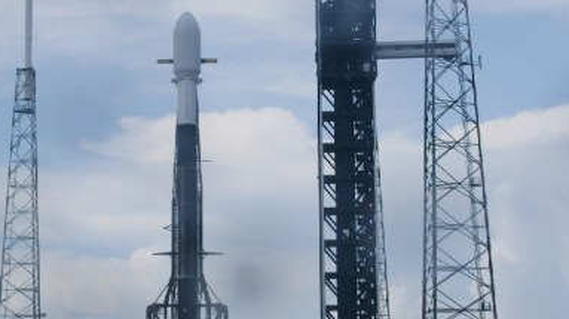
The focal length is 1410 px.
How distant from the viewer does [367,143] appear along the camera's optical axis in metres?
80.5

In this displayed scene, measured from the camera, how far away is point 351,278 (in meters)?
79.9

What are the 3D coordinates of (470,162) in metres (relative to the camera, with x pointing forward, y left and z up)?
(66.40, -8.61, -0.14)

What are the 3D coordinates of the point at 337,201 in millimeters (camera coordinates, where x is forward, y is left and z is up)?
(80266, -3008, -2359)

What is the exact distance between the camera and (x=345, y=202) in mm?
80111

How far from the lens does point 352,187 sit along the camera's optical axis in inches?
3158

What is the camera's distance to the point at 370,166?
8046 cm

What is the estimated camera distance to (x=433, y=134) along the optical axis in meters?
67.5

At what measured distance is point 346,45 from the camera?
262 feet

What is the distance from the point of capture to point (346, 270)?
8009 centimetres

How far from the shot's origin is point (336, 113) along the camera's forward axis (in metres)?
80.4

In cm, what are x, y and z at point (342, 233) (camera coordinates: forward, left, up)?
(8011, -325, -420)
